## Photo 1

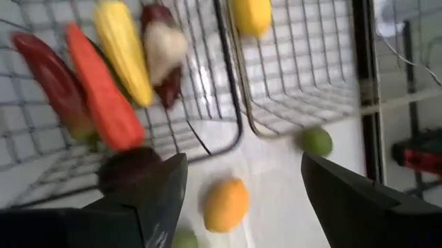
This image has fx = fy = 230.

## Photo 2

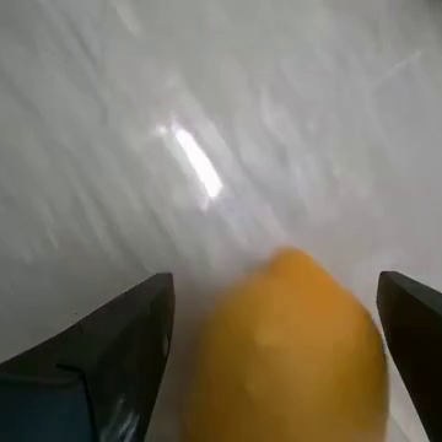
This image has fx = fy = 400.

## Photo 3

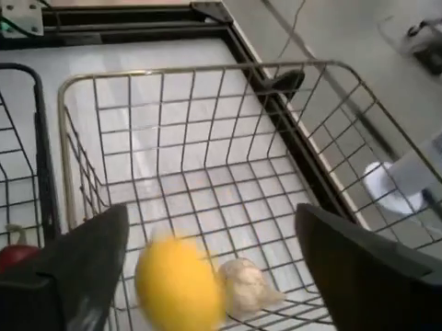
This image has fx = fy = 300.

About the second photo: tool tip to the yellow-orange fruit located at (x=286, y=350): 19 millimeters.
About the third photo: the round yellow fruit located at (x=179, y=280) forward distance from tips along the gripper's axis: 43 millimeters.
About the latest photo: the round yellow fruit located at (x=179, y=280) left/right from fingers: Left: 13 millimeters.
